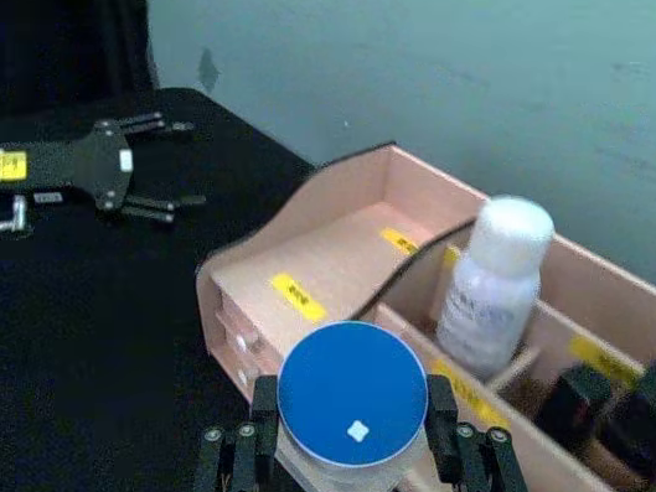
Q: Give the depth of the blue lid relative to the camera. Reply in plain English.
A: Seen from the camera, the blue lid lies at a depth of 15.2 cm.
Q: For this photo, is point (x=428, y=410) or point (x=205, y=127) closer to the camera? Reply in plain English.
A: Point (x=428, y=410) and point (x=205, y=127) differ in depth, and the closer of them is point (x=428, y=410).
